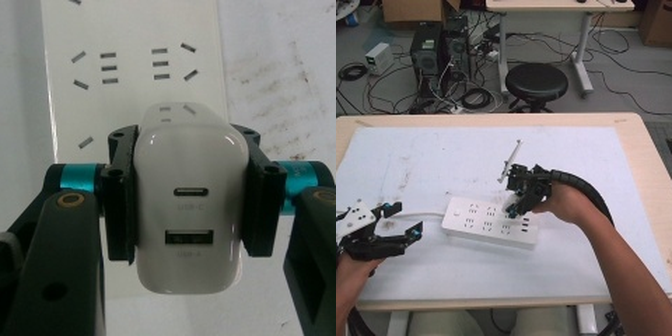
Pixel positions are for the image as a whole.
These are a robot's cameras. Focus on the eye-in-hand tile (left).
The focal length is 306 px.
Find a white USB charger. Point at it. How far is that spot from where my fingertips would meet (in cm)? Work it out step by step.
Where the fingertips would meet: pixel (180, 185), depth ≈ 11.2 cm
White USB charger: pixel (186, 203), depth ≈ 8.9 cm
Forward = object depth − fingertip depth = 8.9 − 11.2 = -2.3 cm
Right of the fingertips ≈ 0.0 cm
Down from the fingertips ≈ 0.4 cm
Straight-line distance = √(forward² + right² + down²) = √((-2.3)² + 0.0² + 0.4²) = 2.3 cm
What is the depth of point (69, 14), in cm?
14.8
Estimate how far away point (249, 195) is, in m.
0.089
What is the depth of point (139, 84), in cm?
14.8
